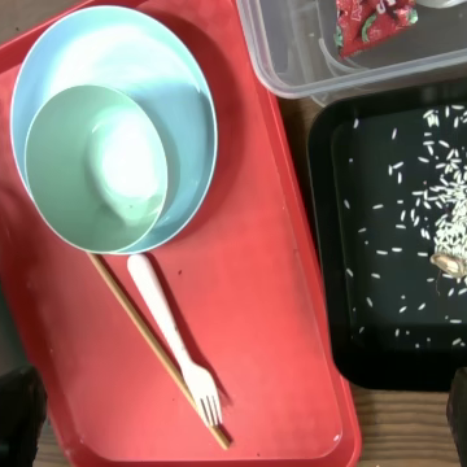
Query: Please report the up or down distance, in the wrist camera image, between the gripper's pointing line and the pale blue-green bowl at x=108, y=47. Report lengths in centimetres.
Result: 6.7cm up
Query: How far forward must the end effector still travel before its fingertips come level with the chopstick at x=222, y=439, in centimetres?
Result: 18.6cm
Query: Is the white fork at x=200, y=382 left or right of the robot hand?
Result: left
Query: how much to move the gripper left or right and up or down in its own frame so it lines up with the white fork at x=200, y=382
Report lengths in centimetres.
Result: 4.0cm left; 19.3cm down
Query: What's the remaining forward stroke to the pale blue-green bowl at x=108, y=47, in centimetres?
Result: 28.0cm
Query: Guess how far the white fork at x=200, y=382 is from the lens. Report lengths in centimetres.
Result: 35.7cm
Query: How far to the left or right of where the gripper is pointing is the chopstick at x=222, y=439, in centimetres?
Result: 2.2cm left
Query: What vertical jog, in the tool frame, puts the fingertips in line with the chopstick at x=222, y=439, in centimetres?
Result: 24.4cm down
